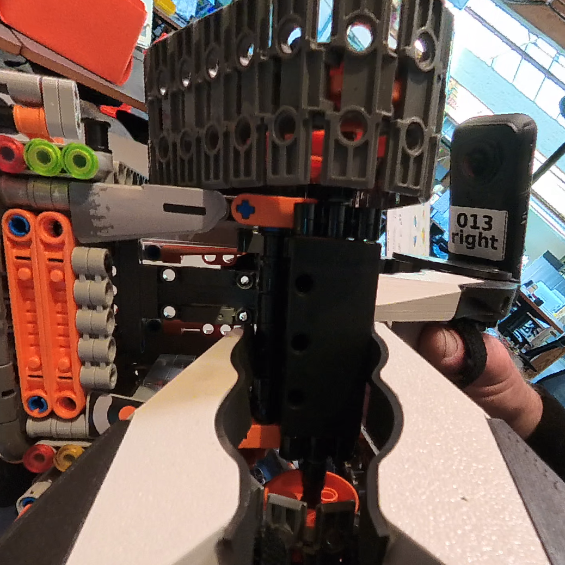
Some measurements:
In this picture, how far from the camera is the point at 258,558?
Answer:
Looks like 10.2 centimetres.
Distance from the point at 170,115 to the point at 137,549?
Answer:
I'd say 10.1 centimetres.
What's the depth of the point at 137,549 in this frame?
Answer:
I'd say 6.1 centimetres.
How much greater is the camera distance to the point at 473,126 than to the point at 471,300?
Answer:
Estimated 7.0 centimetres.
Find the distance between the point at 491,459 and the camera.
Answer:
About 7.5 centimetres from the camera.
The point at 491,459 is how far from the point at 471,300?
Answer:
About 13.2 centimetres, straight-line.
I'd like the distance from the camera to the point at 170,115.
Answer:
It's 12.3 centimetres away.
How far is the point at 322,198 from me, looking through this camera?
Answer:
Looks like 11.0 centimetres.
